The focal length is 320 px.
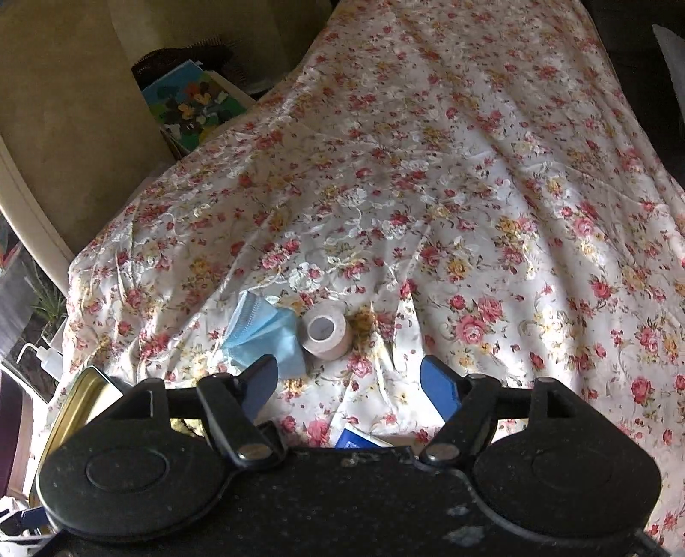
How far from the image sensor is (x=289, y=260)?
0.392 metres

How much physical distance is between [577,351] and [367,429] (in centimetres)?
19.6

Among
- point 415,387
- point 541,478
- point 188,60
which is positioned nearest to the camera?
point 541,478

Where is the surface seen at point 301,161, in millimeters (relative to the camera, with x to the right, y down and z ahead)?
(-82, -198, 498)

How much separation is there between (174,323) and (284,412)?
20.3 centimetres

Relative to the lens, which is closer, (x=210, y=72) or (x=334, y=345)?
(x=334, y=345)

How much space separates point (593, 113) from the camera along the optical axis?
362 mm

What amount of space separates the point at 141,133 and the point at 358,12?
2.041 ft

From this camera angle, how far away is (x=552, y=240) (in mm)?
299

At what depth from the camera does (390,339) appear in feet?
0.939

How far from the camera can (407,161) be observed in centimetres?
46.8

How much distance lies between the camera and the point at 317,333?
0.302 metres

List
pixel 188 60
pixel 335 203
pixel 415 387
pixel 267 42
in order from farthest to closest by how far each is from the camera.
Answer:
1. pixel 267 42
2. pixel 188 60
3. pixel 335 203
4. pixel 415 387

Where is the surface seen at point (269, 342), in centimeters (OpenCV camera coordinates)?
(-7.5, 5.5, 28.5)

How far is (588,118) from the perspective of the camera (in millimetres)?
364

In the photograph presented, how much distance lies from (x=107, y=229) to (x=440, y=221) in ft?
1.729

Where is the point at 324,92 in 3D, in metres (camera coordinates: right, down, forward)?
(-0.051, -0.367, 0.542)

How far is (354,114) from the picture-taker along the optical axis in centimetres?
54.2

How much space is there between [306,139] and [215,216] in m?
0.220

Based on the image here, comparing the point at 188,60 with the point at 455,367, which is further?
the point at 188,60

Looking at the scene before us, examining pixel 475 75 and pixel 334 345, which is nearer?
pixel 334 345

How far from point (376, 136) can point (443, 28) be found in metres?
0.375

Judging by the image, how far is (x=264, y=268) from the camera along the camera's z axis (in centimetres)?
39.5
